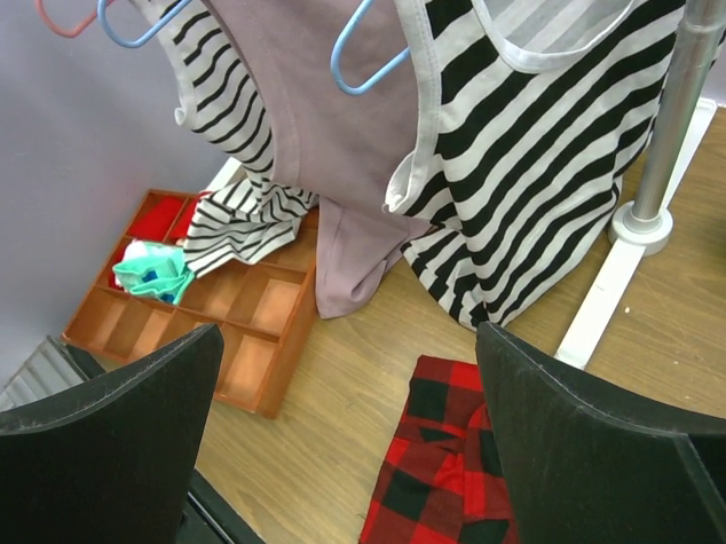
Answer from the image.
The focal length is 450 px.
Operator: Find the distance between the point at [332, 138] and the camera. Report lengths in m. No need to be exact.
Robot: approximately 0.43 m
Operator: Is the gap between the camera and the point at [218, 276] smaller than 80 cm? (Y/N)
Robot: Y
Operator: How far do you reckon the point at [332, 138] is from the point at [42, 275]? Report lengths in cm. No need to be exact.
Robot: approximately 50 cm
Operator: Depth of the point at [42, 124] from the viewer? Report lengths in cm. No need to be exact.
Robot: approximately 57 cm
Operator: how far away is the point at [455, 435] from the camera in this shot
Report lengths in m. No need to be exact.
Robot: approximately 0.44 m
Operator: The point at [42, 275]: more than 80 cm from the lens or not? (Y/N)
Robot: N
